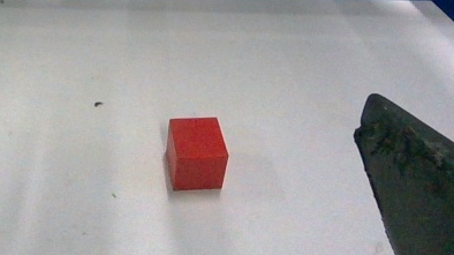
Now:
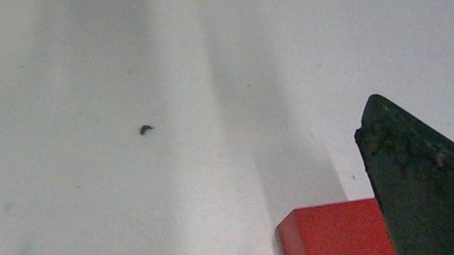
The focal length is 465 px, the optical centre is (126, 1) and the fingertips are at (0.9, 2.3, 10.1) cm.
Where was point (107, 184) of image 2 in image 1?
[71, 125]
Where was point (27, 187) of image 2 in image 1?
[23, 124]
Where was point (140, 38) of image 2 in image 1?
[102, 63]
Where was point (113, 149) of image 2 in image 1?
[77, 111]
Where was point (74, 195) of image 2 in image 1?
[51, 129]
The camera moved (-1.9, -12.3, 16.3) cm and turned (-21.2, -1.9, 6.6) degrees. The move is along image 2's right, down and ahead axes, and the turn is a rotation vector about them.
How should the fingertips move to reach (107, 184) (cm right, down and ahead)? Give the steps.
In image 1: (71, 125)
Lens distortion: small
Corrected for the turn = (71, 125) rotated by (21.2, 1.9, -6.6) degrees = (92, -45)
Shift in y = -45 − 184 = -229 px
Pixels from centre = -45 − 1 = -46 px
Depth = (focal length × move down − pixels from centre × move ahead) ÷ shift = (465 × (-12.3) − (-46) × 16.3) ÷ (-229) = (-5719.5 − (-749.8)) ÷ (-229) = -4969.7 ÷ (-229) = 21.7 cm
Right of the camera = (x − centre x) × depth ÷ focal length = (107 − 126) × 21.7 ÷ 465 = -0.9 cm
Down from the camera = (y − centre y) × depth ÷ focal length = (184 − 1) × 21.7 ÷ 465 = 8.5 cm
Offset = (right, down, depth) − fingertips = (-0.9, 8.5, 21.7) − (0.9, 2.3, 10.1) = (-1.8, 6.2, 11.6) cm
If I closed now, would that point be between the fingertips? no
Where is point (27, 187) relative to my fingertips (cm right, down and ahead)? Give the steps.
In image 1: (23, 124)
Lens distortion: small
Corrected for the turn = (23, 124) rotated by (21.2, 1.9, -6.6) degrees = (47, -41)
Shift in y = -41 − 187 = -228 px
Pixels from centre = -41 − 1 = -42 px
Depth = (focal length × move down − pixels from centre × move ahead) ÷ shift = (465 × (-12.3) − (-42) × 16.3) ÷ (-228) = (-5719.5 − (-684.6)) ÷ (-228) = -5034.9 ÷ (-228) = 22.1 cm
Right of the camera = (x − centre x) × depth ÷ focal length = (27 − 126) × 22.1 ÷ 465 = -4.7 cm
Down from the camera = (y − centre y) × depth ÷ focal length = (187 − 1) × 22.1 ÷ 465 = 8.8 cm
Offset = (right, down, depth) − fingertips = (-4.7, 8.8, 22.1) − (0.9, 2.3, 10.1) = (-5.6, 6.5, 12.0) cm
If I closed now, would that point be between the fingertips? no
